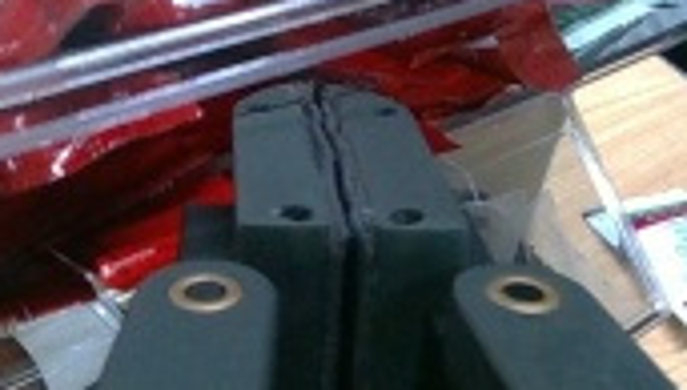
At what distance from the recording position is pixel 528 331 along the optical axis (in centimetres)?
7.3

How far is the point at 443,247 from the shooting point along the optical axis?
87mm

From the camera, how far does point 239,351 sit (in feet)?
0.22

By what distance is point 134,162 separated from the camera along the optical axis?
0.10m

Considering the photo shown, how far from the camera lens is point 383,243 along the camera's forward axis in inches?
3.38

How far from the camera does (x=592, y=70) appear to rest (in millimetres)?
195

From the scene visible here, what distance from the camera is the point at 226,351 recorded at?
2.68 inches

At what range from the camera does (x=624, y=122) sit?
0.54m

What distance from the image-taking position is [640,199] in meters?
0.49
